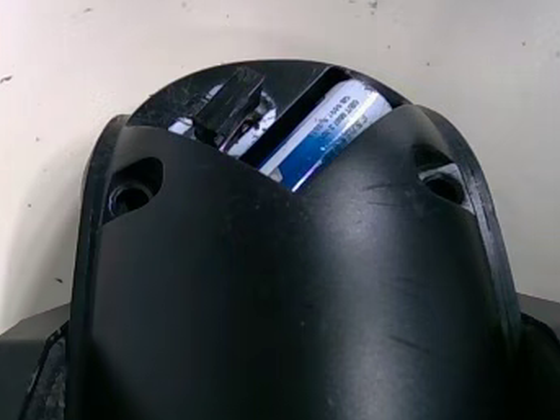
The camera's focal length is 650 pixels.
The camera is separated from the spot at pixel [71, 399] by 7.5 cm.
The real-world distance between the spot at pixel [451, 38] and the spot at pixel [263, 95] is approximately 5.6 cm.
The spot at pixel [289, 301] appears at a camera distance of 8.0 cm.
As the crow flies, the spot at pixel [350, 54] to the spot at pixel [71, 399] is 9.0 cm.
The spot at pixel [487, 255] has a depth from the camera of 9.0 cm.
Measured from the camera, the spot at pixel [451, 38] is 13.7 cm away.
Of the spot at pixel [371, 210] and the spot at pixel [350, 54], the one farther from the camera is the spot at pixel [350, 54].
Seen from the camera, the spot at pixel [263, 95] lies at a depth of 9.9 cm.
